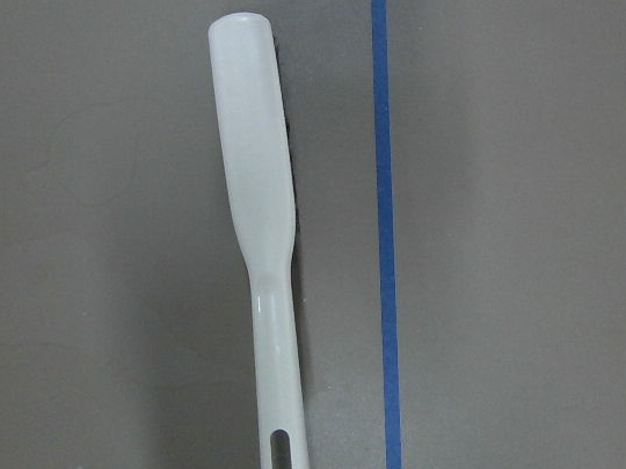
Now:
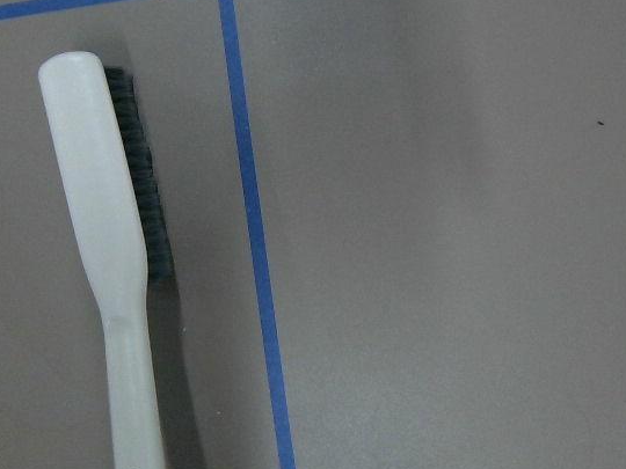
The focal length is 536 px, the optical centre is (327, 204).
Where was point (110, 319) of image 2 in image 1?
[259, 277]
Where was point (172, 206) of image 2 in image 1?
[303, 178]
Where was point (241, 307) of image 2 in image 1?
[363, 285]
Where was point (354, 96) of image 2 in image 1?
[494, 89]
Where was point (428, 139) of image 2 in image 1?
[564, 138]
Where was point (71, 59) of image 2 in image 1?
[241, 19]
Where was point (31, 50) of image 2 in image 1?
[180, 11]
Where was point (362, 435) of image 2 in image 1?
[471, 425]
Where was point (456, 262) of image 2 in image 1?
[580, 261]
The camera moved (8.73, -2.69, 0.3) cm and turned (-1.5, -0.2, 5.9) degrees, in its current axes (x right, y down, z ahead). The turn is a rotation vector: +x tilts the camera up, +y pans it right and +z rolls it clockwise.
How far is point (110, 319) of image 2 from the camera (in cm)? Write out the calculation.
Same point in image 1: (259, 277)
Lens distortion: small
With the camera's turn undone = (259, 277) rotated by (1.5, 0.2, -5.9) degrees = (268, 269)
Parallax in x = 268 − 110 = 158 px
Pixels from centre = 268 − 327 = -59 px
Depth = (focal length × move right − pixels from centre × move ahead) ÷ parallax = (536 × 8.73 − (-59) × 0.3) ÷ 158 = (4679.28 − (-17.7)) ÷ 158 = 4696.98 ÷ 158 = 29.7 cm
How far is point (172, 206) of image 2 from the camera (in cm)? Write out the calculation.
Same point in image 1: (303, 178)
Lens distortion: small
With the camera's turn undone = (303, 178) rotated by (1.5, 0.2, -5.9) degrees = (302, 166)
Parallax in x = 302 − 172 = 130 px
Pixels from centre = 302 − 327 = -25 px
Depth = (focal length × move right − pixels from centre × move ahead) ÷ parallax = (536 × 8.73 − (-25) × 0.3) ÷ 130 = (4679.28 − (-7.5)) ÷ 130 = 4686.78 ÷ 130 = 36.1 cm
